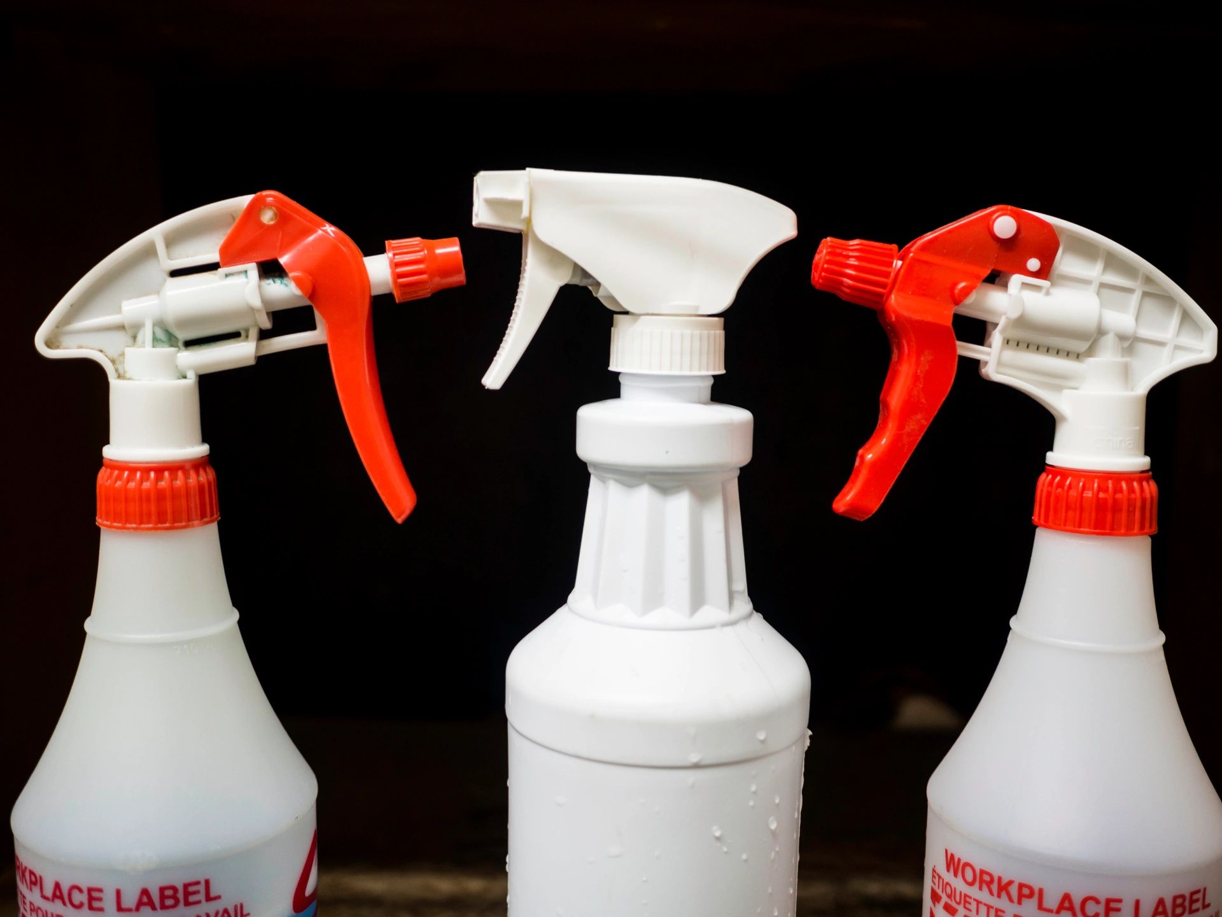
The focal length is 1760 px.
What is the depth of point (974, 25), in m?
0.537
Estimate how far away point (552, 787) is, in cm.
46.6
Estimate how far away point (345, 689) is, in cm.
61.5
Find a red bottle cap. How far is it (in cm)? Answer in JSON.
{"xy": [156, 494], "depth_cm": 46.5}
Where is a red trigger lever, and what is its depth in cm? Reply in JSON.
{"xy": [347, 313], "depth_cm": 47.5}
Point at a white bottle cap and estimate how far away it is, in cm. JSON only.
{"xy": [667, 345], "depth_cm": 46.4}
